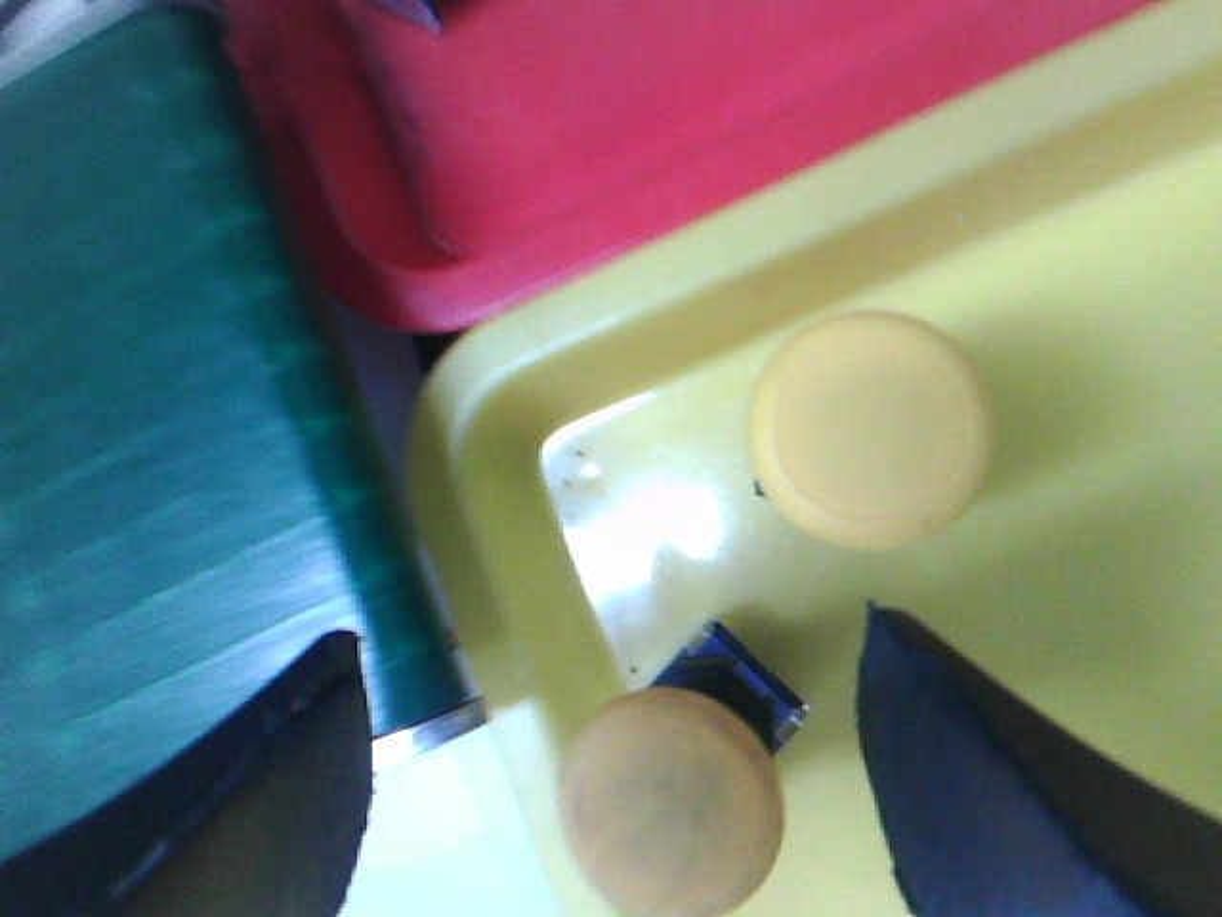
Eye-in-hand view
the yellow button near 871,419 width (real) ... 37 mm
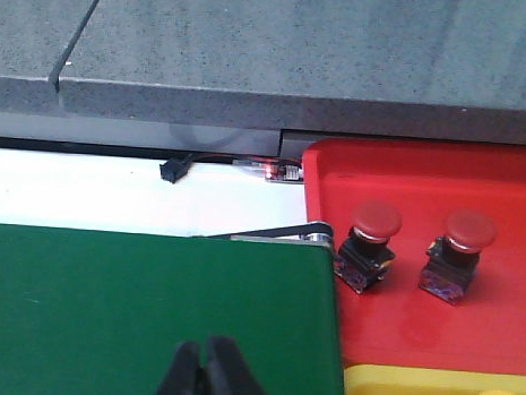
the red button near 376,219 width (real) ... 35 mm
